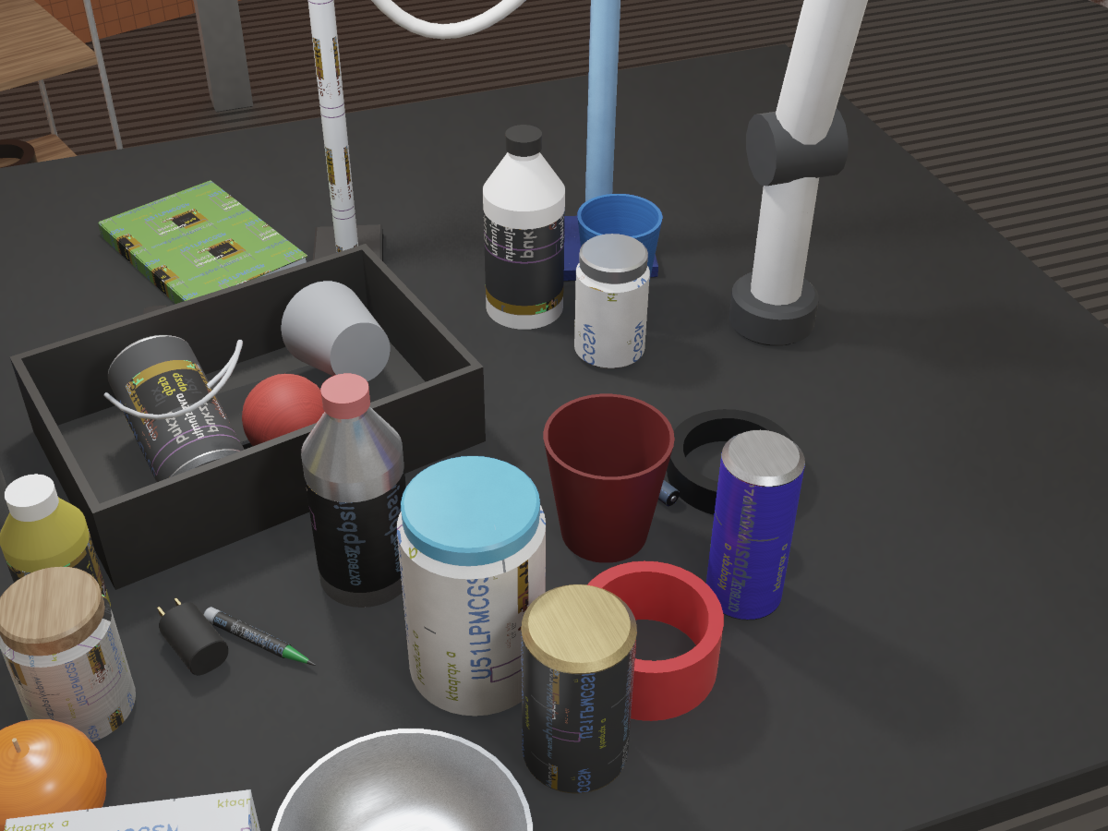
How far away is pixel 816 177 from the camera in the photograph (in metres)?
1.080

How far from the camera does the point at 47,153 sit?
2.163m

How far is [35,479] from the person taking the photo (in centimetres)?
85.8

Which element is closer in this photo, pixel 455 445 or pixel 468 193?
pixel 455 445

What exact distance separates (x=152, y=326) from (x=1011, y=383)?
2.320 ft

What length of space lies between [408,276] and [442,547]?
52.2 cm

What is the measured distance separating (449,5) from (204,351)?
2976 mm

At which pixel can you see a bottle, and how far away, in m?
(355, 495), 0.864 m

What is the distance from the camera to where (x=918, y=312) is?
120.5 cm

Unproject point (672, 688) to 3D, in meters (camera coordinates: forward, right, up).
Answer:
(0.843, 0.074, -0.171)

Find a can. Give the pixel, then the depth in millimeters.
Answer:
(168, 390), 980 millimeters

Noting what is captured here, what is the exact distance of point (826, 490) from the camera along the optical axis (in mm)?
1027

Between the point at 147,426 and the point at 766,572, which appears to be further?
the point at 147,426

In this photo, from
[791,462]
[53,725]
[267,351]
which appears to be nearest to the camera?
[53,725]

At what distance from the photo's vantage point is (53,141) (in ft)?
7.195

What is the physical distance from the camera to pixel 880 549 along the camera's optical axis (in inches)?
38.55

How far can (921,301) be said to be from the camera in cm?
121.9

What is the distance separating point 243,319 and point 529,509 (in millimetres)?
426

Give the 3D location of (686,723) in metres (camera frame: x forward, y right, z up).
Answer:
(0.860, 0.085, -0.197)
